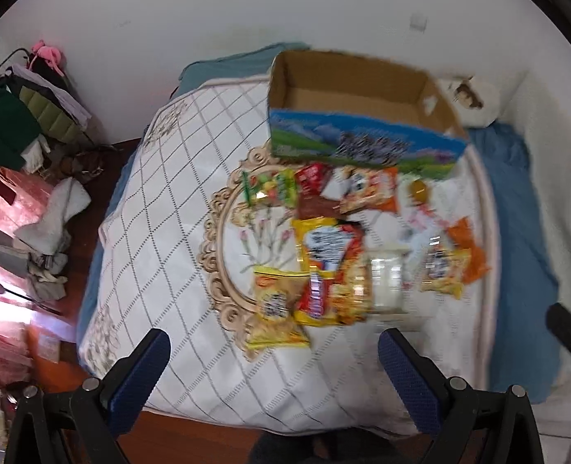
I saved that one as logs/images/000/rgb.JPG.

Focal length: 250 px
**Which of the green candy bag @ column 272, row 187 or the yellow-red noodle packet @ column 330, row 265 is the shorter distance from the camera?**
the yellow-red noodle packet

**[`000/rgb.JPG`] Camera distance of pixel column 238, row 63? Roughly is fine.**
~109 cm

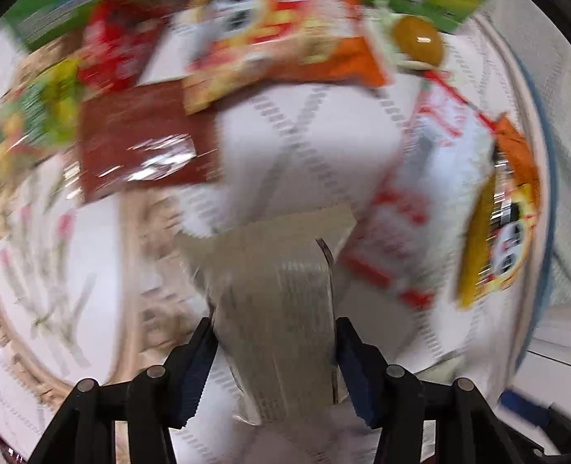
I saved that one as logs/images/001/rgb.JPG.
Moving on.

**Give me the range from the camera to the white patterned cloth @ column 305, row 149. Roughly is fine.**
~10 cm

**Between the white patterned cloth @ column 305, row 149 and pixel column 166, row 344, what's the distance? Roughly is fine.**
~10 cm

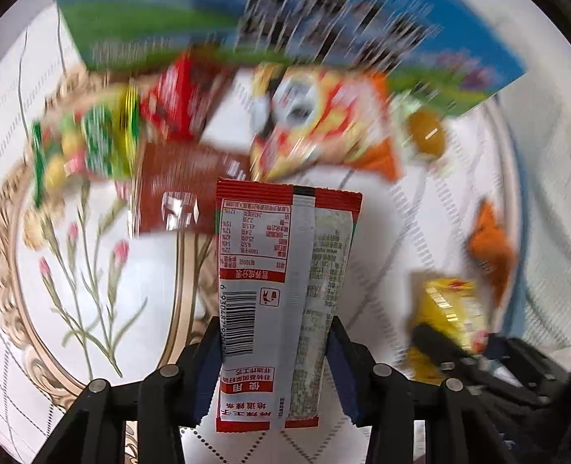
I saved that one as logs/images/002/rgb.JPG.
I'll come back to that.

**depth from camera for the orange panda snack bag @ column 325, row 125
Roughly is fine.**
~15 cm

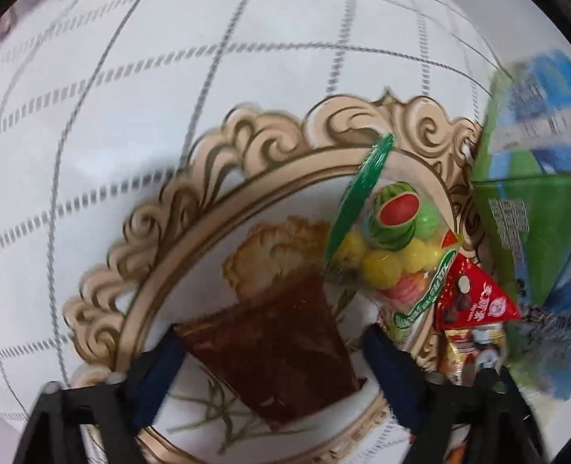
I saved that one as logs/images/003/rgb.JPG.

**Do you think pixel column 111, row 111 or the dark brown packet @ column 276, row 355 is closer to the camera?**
pixel column 111, row 111

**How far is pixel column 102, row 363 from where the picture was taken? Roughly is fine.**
~7 cm

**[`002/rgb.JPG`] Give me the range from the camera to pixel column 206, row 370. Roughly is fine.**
~8 cm

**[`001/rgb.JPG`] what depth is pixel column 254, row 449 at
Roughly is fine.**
~10 cm

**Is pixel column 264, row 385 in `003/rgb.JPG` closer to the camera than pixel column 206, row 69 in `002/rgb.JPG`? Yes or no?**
yes

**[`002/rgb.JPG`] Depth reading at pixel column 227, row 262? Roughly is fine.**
~10 cm

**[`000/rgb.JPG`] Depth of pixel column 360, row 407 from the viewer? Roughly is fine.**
~30 cm

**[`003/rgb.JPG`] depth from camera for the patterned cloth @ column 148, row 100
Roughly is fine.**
~8 cm

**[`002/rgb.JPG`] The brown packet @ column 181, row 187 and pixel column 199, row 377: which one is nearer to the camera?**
pixel column 199, row 377

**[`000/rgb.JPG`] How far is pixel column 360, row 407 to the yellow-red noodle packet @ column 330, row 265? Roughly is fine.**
~23 cm

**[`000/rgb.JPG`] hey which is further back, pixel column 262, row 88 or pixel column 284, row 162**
pixel column 262, row 88

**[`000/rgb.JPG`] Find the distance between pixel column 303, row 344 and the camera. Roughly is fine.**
~34 cm

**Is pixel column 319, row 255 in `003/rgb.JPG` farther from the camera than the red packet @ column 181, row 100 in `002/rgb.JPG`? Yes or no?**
no

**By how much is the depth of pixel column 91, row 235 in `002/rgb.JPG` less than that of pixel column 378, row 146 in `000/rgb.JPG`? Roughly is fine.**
24 cm

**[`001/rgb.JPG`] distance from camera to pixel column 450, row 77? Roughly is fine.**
~11 cm

